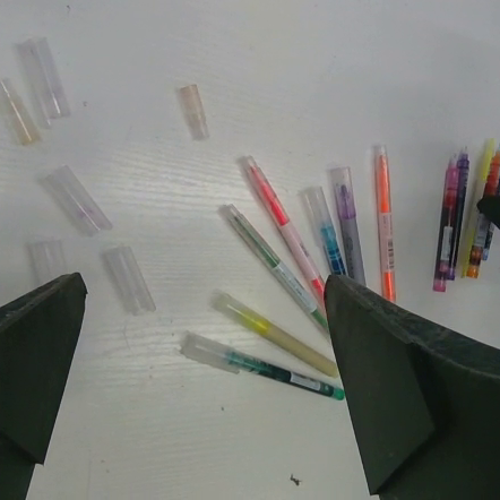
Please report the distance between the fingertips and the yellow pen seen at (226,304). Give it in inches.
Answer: Roughly 5.8 inches.
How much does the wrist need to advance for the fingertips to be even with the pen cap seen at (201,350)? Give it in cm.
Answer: 4.1 centimetres more.
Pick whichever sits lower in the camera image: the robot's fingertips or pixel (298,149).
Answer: The robot's fingertips are lower in the camera image.
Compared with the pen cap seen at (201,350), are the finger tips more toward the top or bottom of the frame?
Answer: The finger tips are closer to the top edge than the pen cap seen at (201,350).
